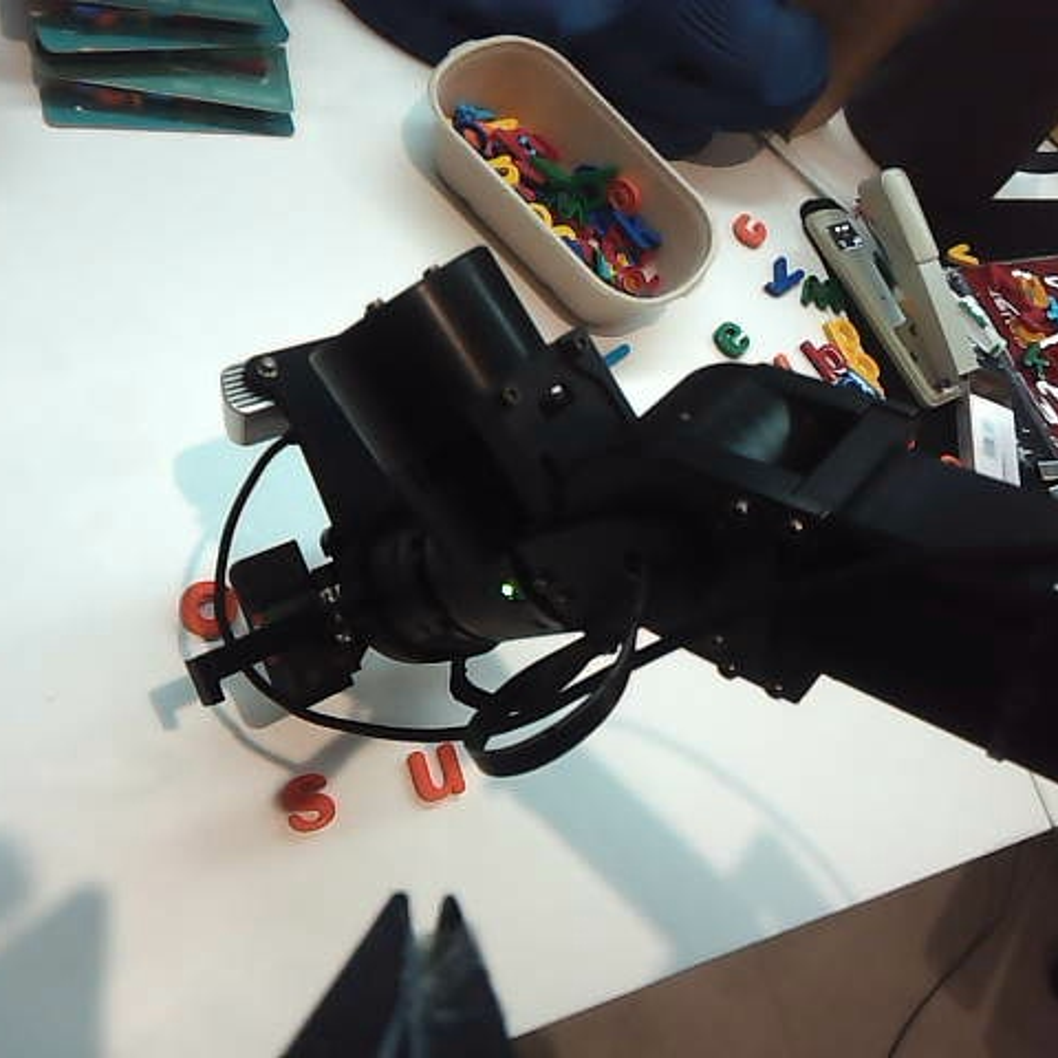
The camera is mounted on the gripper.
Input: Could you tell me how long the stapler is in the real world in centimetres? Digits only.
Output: 14.4
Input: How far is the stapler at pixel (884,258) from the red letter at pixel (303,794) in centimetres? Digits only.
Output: 52.4
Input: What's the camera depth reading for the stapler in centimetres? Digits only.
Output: 68.8
